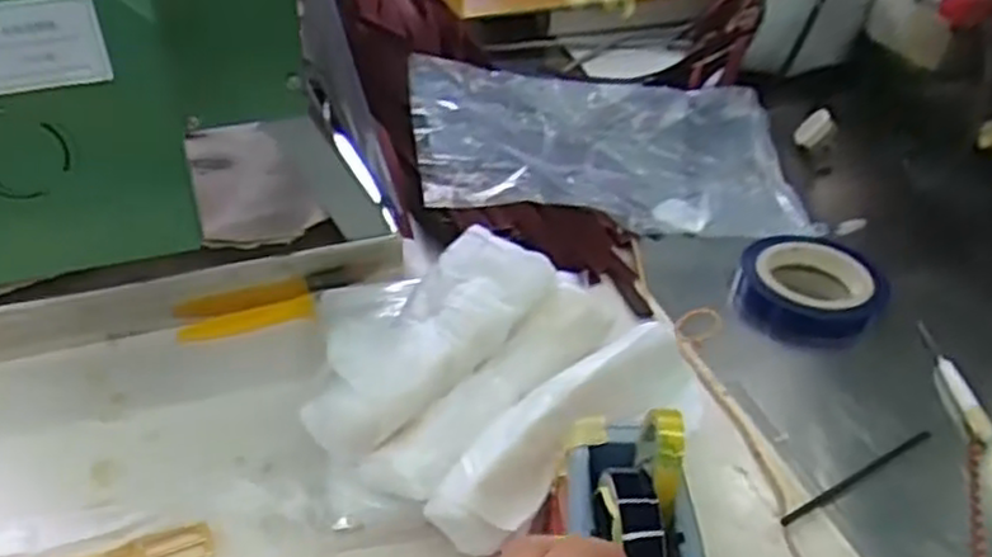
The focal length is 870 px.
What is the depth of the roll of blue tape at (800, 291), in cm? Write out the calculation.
Edges: (731, 291), (889, 291)
Actual span ~ 13.2 cm
Span in pixels = 889 - 731 = 158 px
Distance from the camera = focal length * actual span / span in pixels = 870 * 13.2 / 158 = 72.7 cm
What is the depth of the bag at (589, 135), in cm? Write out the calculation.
Edges: (413, 137), (783, 173)
Actual span ~ 36.2 cm
Span in pixels = sqrt((783 - 413)**2 + (173 - 137)**2) = 372 px
Distance from the camera = focal length * actual span / span in pixels = 870 * 36.2 / 372 = 84.7 cm
